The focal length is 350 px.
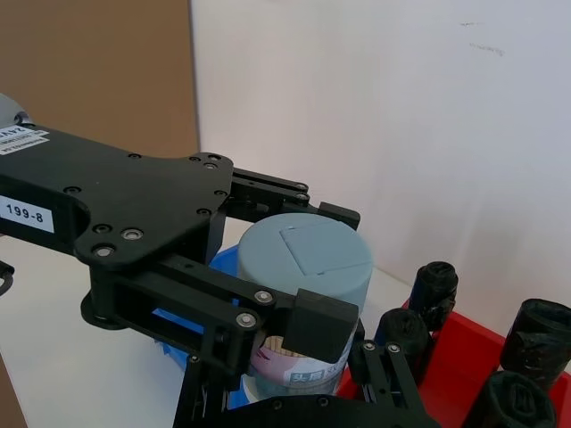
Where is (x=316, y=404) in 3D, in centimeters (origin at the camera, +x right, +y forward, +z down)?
(1.0, 11.0, 6.0)

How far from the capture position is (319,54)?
538 mm

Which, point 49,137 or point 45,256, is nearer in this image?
point 49,137

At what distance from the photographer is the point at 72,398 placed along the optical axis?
0.378m

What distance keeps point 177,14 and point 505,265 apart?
2.340 feet

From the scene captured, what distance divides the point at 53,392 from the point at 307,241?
0.413 metres

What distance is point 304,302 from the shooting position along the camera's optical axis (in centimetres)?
9.6

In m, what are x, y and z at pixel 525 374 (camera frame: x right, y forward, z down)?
(0.210, 0.303, 0.140)

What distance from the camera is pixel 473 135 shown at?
425mm

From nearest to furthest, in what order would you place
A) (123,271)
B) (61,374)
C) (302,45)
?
1. (123,271)
2. (61,374)
3. (302,45)

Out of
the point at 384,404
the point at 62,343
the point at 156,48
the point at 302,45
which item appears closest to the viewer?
the point at 384,404

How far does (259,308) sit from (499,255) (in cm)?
45.1

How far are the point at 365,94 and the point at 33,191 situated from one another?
0.473m

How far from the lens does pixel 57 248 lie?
121mm

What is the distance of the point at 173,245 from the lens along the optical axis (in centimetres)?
10.5

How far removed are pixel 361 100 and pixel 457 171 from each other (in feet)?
0.554

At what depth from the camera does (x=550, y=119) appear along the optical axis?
366 mm

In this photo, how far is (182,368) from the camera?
1.313ft

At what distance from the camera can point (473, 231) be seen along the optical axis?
0.466m

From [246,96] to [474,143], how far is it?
1.382 ft

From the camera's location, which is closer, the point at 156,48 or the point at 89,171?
the point at 89,171

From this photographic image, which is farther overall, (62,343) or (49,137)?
(62,343)

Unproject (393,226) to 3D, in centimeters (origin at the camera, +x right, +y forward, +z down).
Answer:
(17.2, 55.2, 1.8)
